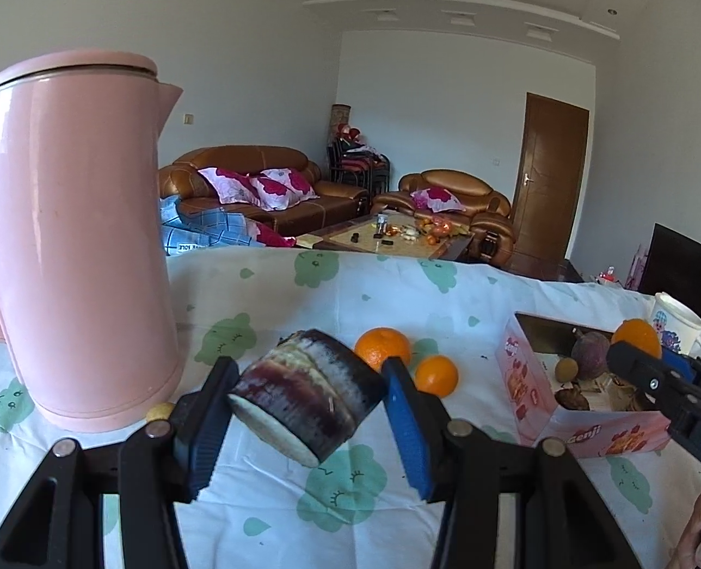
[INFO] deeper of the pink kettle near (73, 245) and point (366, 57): point (366, 57)
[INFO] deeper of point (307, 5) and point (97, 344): point (307, 5)
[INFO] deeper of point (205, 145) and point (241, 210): point (205, 145)
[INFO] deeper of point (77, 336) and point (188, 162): point (188, 162)
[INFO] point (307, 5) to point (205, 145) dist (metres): 2.4
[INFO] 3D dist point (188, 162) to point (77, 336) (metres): 2.6
